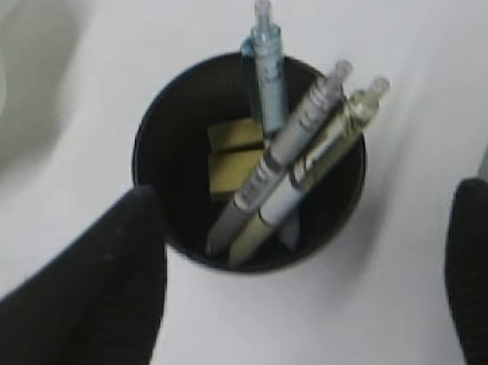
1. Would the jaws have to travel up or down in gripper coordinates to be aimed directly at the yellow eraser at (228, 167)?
In the gripper frame, pointing straight at the yellow eraser at (228, 167) requires the gripper to move down.
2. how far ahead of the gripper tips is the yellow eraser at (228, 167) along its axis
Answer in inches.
For the fingertips to be even with the yellow eraser at (228, 167), the arm must advance 4in.
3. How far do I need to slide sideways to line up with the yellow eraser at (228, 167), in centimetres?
Measured left/right from the fingertips, the yellow eraser at (228, 167) sits 3cm to the left.
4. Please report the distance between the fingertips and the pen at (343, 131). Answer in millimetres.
The gap between the jaw tips and the pen at (343, 131) is about 61mm.
